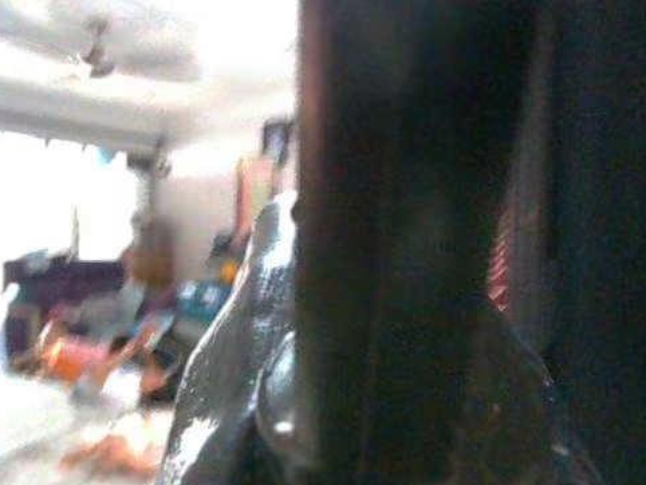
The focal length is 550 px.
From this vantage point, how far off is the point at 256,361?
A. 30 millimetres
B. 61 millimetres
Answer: B.
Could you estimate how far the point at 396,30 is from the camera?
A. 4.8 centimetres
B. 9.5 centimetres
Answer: A.
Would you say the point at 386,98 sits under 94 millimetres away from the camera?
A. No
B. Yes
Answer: B.
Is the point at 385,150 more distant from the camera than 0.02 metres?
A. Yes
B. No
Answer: A.
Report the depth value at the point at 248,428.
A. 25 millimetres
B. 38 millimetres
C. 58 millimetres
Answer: C.
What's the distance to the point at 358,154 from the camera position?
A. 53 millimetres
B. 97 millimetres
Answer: A.
